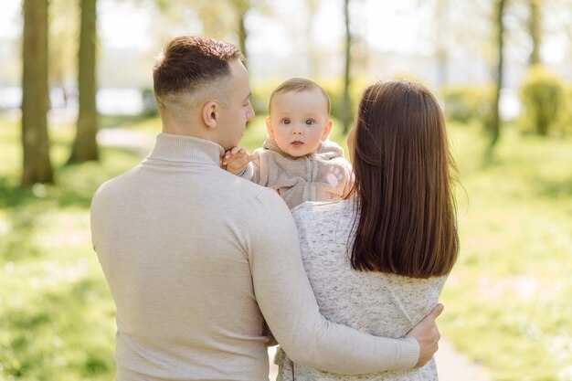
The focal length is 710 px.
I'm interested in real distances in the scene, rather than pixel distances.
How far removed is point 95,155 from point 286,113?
14944 mm

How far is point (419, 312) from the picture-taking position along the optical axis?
230cm

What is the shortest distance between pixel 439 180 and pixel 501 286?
5.51 meters

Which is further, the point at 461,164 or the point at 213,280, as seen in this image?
the point at 461,164

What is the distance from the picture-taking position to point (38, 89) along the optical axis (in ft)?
42.7

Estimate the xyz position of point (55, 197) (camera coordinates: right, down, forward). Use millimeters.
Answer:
(-4006, 127, 12391)

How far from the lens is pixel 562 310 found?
6.40 meters

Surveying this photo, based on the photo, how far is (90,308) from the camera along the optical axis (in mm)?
6051

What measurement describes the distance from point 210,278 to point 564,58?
168ft

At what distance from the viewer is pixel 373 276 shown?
217 centimetres

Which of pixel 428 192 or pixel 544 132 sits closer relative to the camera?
pixel 428 192

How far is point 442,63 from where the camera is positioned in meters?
57.3

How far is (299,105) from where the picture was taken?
278 cm

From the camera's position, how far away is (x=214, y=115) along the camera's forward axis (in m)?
2.09

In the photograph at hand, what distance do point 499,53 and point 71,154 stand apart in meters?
12.2

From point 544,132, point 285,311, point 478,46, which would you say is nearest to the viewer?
point 285,311

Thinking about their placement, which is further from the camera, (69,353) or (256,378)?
(69,353)

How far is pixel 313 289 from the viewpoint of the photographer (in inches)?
85.4

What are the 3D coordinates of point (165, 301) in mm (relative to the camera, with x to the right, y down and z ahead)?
(-348, 320, 2066)

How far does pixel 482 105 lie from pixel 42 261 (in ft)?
75.0

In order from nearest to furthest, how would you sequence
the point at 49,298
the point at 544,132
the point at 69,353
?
the point at 69,353
the point at 49,298
the point at 544,132

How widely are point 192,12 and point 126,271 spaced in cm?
3105

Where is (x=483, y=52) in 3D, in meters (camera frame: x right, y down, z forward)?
(11.29, -7.87, 40.72)
